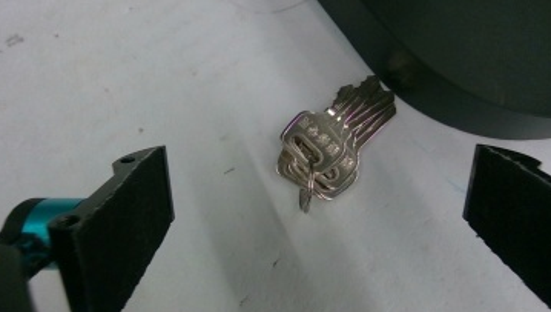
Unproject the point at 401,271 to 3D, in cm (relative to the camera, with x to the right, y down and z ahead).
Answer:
(5.0, 4.6, 13.2)

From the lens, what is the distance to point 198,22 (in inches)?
6.34

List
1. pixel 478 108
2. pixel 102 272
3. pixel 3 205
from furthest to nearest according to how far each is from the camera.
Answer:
pixel 3 205 → pixel 478 108 → pixel 102 272

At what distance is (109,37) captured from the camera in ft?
0.529

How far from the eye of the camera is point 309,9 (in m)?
0.160

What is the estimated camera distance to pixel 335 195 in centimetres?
13.7

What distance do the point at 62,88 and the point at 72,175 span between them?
0.142 feet

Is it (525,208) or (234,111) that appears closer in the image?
(525,208)

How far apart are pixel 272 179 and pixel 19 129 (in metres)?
0.117

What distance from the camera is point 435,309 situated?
0.421ft

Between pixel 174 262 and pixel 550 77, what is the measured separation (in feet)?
0.598

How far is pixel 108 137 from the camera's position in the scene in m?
0.150

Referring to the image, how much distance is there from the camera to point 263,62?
155mm

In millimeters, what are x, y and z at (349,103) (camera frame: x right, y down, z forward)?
(32, -23, 144)

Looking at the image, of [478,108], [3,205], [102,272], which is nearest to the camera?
[102,272]

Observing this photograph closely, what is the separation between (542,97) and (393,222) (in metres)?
0.088

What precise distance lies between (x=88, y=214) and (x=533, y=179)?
94mm

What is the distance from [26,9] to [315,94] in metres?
0.151

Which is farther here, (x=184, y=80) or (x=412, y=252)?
(x=184, y=80)

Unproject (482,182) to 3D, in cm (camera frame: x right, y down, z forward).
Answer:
(5.8, 0.7, 9.1)

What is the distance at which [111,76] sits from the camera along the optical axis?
0.157 meters

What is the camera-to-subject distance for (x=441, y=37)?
0.501ft

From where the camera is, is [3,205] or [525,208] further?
[3,205]
